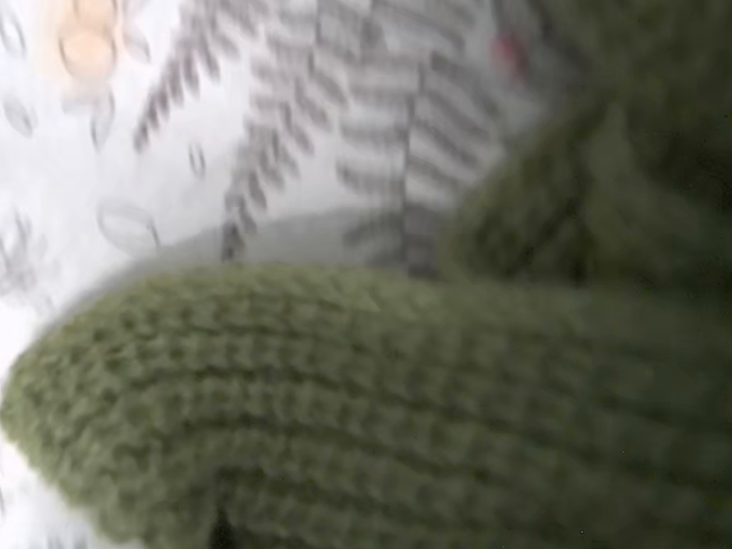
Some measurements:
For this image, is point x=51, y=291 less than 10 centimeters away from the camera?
yes

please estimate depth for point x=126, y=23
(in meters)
0.077 meters

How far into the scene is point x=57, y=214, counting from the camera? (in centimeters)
7.9 centimeters

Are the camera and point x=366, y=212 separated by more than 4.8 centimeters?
yes

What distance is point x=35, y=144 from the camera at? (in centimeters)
7.6 centimeters

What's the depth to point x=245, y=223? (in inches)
3.5 inches

